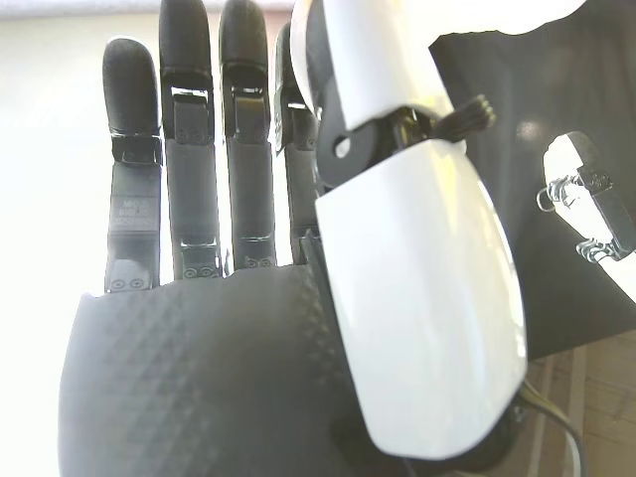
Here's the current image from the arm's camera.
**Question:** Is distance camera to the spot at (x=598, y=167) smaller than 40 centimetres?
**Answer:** yep

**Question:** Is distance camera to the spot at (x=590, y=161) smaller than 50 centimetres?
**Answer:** yep

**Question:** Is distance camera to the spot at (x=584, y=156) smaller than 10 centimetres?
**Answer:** nope

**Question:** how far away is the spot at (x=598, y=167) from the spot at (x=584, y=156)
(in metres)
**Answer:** That's roughly 0.013 metres.

